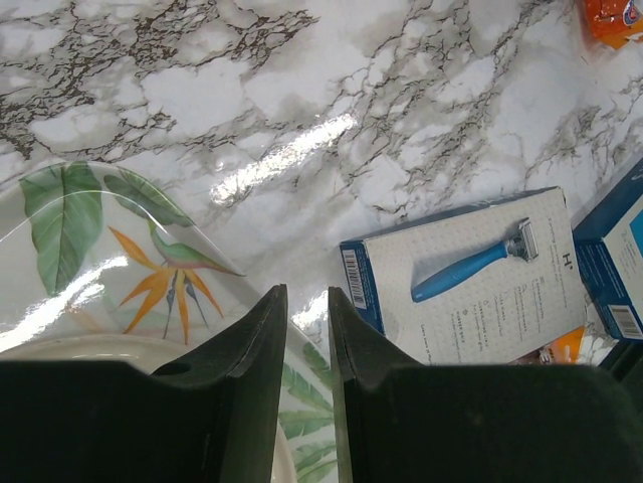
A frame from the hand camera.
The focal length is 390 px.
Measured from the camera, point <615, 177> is 39 cm away.
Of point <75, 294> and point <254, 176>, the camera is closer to point <75, 294>.
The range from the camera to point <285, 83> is 25 cm.
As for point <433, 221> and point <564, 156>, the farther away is point <564, 156>.
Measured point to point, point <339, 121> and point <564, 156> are 23 cm apart.
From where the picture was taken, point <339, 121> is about 27 cm away.
